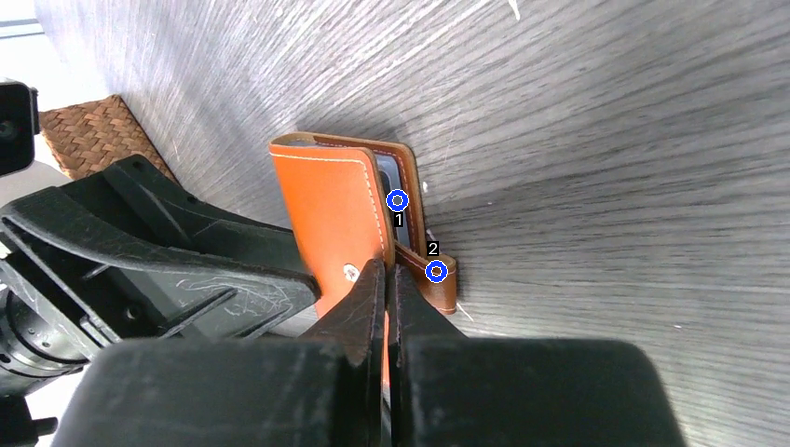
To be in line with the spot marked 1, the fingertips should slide 0.3 centimeters right.
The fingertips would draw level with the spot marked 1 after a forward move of 1.4 centimeters.
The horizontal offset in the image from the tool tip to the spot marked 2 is 1.7 centimeters right.
